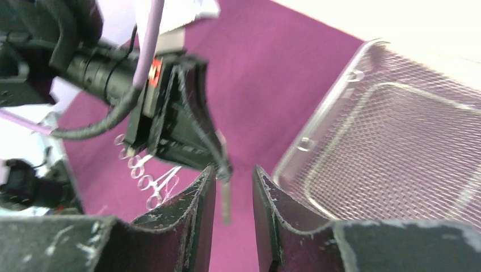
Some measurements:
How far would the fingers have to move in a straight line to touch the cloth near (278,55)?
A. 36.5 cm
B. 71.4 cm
A
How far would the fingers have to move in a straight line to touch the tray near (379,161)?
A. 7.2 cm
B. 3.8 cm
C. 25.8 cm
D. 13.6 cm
C
